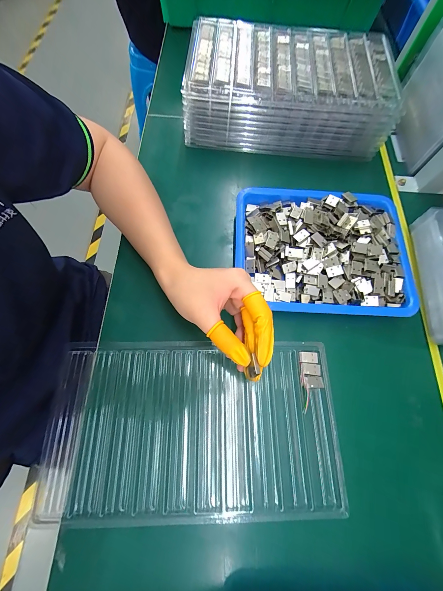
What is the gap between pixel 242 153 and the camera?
1.295 ft

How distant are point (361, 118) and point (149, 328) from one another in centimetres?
40.1

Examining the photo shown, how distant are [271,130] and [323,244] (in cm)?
19.8

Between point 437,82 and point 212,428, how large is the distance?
2.233 ft

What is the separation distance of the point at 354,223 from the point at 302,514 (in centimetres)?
32.0

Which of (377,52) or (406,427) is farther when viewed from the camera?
(377,52)

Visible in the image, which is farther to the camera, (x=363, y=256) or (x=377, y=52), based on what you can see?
(x=377, y=52)

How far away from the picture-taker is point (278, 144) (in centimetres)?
38.0

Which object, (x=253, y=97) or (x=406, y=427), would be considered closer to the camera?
(x=406, y=427)

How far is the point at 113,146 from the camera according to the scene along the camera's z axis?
0.30m

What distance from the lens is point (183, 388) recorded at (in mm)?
273

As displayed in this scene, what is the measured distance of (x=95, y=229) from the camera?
120.6 cm

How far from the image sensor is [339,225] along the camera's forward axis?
307 millimetres

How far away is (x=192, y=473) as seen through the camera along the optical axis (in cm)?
24.4

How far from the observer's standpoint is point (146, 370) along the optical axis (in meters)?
0.27

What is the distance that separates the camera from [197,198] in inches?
14.17

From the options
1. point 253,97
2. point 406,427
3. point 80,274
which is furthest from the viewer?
point 80,274

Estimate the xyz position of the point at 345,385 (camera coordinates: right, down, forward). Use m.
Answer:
(0.145, 0.105, 0.286)

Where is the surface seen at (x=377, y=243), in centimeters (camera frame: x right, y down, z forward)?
(18.9, -6.3, 29.5)

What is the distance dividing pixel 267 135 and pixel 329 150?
101mm

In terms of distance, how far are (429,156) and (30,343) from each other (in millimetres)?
582

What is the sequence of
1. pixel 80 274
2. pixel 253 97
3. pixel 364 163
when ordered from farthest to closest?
pixel 80 274
pixel 364 163
pixel 253 97

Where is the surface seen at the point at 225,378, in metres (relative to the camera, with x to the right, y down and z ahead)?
(0.005, 0.092, 0.270)
